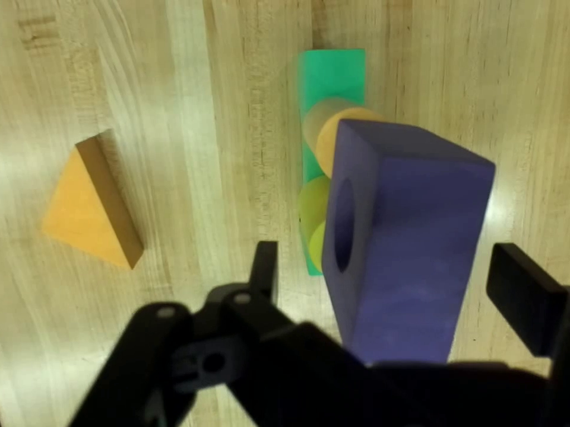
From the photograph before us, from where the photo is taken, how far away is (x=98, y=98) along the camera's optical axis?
0.344m

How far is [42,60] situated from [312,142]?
0.236 m

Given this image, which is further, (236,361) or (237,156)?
(237,156)

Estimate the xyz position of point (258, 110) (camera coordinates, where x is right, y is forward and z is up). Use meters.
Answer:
(-0.021, 0.351, 0.083)

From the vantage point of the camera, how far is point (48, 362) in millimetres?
417

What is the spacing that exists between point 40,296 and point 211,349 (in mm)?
346

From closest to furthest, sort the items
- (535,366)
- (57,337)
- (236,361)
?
(236,361) → (57,337) → (535,366)

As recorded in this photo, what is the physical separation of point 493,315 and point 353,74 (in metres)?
0.294

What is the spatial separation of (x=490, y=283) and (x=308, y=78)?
16.8 cm

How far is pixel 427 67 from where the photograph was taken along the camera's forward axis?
344 millimetres

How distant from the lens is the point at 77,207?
1.083ft

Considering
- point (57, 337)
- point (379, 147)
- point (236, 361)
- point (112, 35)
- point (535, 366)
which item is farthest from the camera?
point (535, 366)

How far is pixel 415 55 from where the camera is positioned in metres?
0.341

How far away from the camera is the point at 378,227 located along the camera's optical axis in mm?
136

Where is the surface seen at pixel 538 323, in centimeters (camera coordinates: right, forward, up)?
(7.6, 12.7, -3.3)

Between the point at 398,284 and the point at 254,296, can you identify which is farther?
the point at 398,284

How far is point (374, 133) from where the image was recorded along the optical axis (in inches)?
6.36

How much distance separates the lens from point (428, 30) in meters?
0.336

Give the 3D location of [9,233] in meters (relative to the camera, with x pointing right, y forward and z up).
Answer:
(-0.229, 0.376, -0.017)

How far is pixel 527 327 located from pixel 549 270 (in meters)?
0.331

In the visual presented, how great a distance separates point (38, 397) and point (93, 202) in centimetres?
22.9

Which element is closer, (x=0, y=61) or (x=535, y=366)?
(x=0, y=61)

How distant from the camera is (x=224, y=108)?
1.146ft
